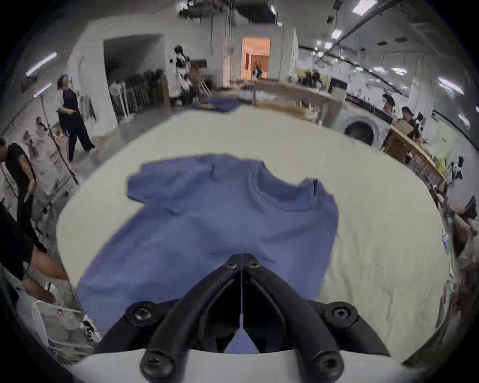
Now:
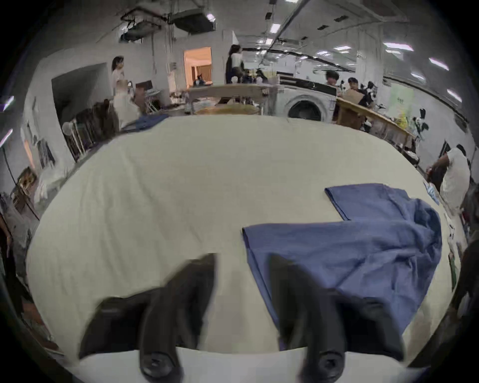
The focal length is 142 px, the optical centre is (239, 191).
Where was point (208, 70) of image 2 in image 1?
[263, 60]
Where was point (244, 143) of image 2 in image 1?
[326, 157]
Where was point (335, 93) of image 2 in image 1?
[390, 122]
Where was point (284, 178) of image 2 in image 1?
[358, 198]
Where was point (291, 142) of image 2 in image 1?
[358, 166]
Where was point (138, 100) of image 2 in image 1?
[193, 77]
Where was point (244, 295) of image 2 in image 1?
[342, 270]
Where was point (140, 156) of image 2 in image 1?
[236, 142]
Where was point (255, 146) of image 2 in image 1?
[335, 163]
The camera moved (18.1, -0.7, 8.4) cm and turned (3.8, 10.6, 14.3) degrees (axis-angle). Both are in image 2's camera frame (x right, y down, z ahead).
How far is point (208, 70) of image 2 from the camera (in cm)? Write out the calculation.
Match in image 1: (263, 60)
Lens distortion: too large to triangulate
Estimated depth ≈ 417.3 cm
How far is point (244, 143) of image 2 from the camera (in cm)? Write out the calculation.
Match in image 1: (326, 157)
Lens distortion: too large to triangulate
Estimated depth ≈ 43.0 cm
